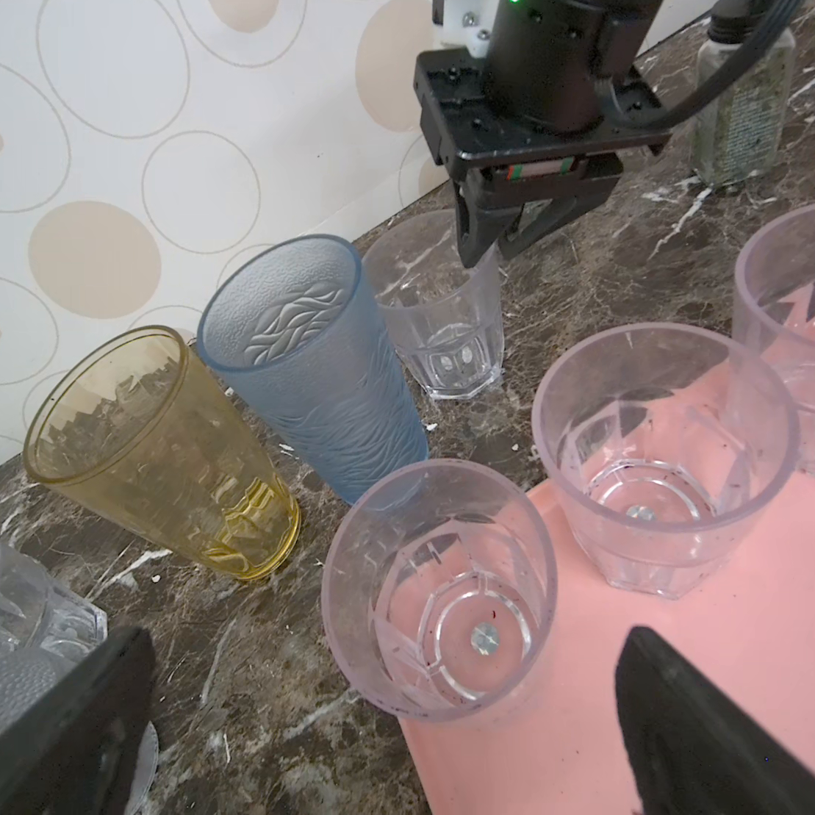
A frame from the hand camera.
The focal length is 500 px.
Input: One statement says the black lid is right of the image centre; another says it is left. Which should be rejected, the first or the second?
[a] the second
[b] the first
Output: a
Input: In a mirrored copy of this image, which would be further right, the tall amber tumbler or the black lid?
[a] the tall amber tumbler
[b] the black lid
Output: a
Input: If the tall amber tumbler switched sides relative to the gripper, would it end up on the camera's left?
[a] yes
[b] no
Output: b
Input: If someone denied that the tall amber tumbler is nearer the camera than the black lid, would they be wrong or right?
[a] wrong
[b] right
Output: a
